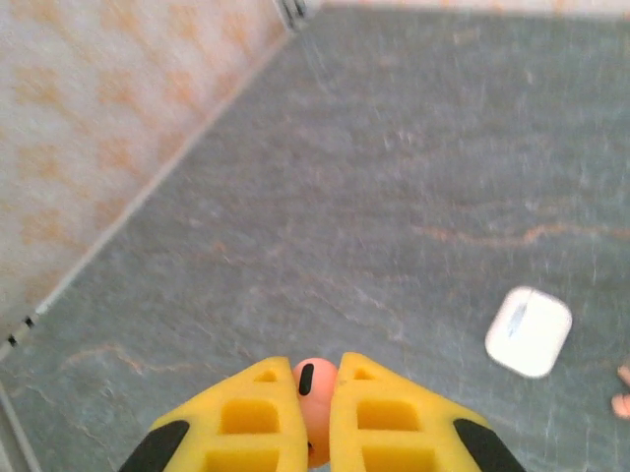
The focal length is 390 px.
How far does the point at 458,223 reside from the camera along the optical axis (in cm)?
34.7

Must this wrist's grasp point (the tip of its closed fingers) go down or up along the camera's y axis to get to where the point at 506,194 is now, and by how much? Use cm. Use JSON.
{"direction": "up", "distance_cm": 7.0}

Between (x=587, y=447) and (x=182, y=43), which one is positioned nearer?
(x=587, y=447)

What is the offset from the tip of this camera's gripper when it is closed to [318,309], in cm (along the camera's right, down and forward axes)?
(-0.1, 3.5, 26.0)

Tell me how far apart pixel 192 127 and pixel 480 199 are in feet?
1.61

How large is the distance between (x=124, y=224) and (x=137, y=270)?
0.09 metres

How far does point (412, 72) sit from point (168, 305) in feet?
1.30

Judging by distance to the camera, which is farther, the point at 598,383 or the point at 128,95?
the point at 128,95

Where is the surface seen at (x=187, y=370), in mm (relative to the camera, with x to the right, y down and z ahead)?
(-127, 133, 370)

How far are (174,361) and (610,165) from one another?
43.7cm

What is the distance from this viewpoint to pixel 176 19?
1.855ft

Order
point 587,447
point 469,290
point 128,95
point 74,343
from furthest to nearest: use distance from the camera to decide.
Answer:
1. point 128,95
2. point 74,343
3. point 469,290
4. point 587,447

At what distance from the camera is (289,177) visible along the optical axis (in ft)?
1.49

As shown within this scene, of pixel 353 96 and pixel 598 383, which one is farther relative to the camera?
pixel 353 96

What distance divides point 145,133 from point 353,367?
609mm

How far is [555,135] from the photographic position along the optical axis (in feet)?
1.17

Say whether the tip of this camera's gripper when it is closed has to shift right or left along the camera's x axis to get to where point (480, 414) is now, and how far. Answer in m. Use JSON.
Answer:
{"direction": "right", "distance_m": 0.113}

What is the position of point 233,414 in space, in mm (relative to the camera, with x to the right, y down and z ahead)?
(-15, 33, 69)

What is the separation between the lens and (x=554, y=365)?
0.872 ft

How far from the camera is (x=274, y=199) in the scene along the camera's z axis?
1.461 ft

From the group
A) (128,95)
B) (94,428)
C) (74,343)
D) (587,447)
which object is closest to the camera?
(587,447)

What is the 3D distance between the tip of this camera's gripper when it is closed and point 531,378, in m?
0.24

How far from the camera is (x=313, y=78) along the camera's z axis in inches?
21.24

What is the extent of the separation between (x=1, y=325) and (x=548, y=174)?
71.3 cm

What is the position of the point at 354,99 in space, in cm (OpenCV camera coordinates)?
(4.5, -16.8, 48.4)

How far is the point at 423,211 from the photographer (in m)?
0.37

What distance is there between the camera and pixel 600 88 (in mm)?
365
